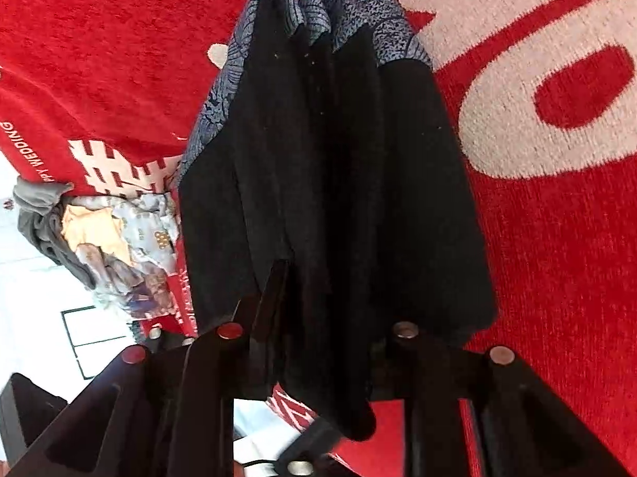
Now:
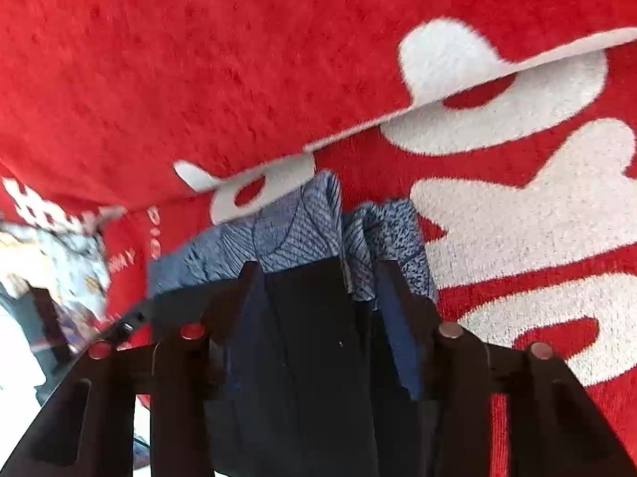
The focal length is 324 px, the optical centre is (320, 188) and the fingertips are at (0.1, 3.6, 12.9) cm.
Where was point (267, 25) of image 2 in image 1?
out of view
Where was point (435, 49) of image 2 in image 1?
out of view
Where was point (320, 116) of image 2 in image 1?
out of view
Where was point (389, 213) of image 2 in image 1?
out of view
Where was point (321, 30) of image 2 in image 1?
out of view
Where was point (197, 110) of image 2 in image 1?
out of view
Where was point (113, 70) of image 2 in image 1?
out of view
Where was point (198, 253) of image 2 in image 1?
[216, 98]
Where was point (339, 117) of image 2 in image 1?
out of view
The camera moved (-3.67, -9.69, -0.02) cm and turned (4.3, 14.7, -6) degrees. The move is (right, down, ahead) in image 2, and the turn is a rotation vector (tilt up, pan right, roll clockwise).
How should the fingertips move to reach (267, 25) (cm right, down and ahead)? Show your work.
Match in image 1: out of view, so can't triangulate
Depth by eye: about 11.7 cm
Right of the camera: about -2.1 cm
Down from the camera: about -6.5 cm
Offset = (right, down, depth) - fingertips = (-2.1, -6.5, 11.7) - (0.1, 3.6, 12.9) = (-2.2, -10.1, -1.2) cm
Between the fingers? no
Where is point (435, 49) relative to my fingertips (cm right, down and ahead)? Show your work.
Match in image 1: out of view, so can't triangulate
Depth by eye: about 11.5 cm
Right of the camera: about 4.6 cm
Down from the camera: about -5.6 cm
Offset = (right, down, depth) - fingertips = (4.6, -5.6, 11.5) - (0.1, 3.6, 12.9) = (4.5, -9.2, -1.4) cm
Between the fingers? no
